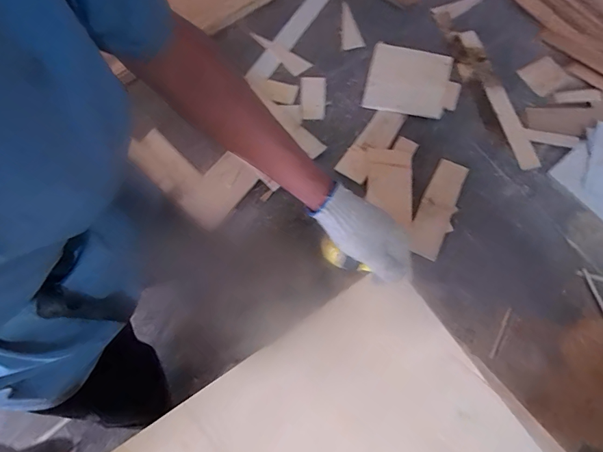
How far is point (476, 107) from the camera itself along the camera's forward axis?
1683 millimetres

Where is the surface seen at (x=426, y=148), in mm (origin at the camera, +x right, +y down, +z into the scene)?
(524, -325, 1624)

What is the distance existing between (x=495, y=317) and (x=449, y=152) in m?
0.681

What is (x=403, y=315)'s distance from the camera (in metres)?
0.566

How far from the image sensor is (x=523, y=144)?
5.316 feet

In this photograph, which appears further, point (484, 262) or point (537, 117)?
point (537, 117)

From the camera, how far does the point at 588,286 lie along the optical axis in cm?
142.4

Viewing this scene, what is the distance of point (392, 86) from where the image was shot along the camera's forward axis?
1.687m

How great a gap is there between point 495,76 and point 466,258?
92.7 centimetres

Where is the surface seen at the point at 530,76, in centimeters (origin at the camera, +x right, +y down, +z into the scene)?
(105.0, -68.5, 177.4)

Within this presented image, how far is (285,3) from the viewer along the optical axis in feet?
6.556

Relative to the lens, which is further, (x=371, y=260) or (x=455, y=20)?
(x=455, y=20)

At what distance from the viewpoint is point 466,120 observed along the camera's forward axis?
1.657 m

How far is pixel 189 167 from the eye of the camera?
154.9 centimetres

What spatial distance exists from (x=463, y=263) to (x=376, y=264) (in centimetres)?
112.2

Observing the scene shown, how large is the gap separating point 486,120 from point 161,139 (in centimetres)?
136.3

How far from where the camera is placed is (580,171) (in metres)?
1.544

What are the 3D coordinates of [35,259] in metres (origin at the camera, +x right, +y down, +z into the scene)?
(-0.214, 0.027, 0.312)

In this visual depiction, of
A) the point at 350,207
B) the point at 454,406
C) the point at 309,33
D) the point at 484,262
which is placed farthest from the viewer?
the point at 309,33

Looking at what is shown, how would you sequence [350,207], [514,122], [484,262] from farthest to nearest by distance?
[514,122] > [484,262] > [350,207]

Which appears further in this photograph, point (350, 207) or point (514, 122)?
point (514, 122)

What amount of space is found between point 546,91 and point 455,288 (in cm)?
107.3

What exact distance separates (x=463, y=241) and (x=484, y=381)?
3.491 ft
